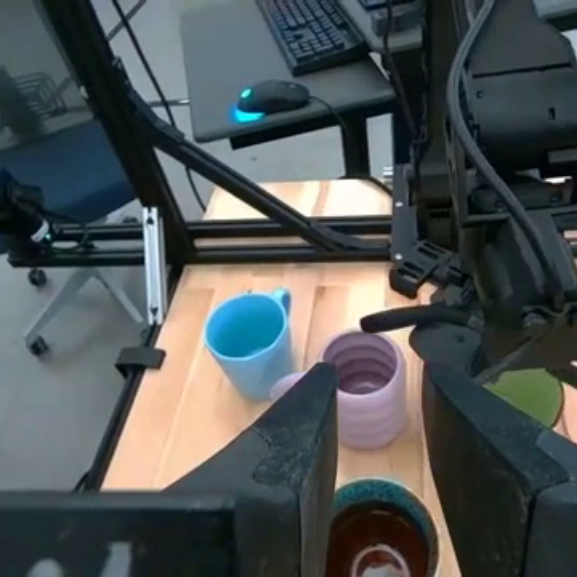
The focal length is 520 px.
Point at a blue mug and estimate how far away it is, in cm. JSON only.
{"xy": [249, 321], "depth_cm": 58.3}
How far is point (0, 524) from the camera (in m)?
0.035
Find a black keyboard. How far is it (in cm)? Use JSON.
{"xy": [319, 40], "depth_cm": 100.1}
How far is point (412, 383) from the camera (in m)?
0.584
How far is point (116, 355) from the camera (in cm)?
171.4
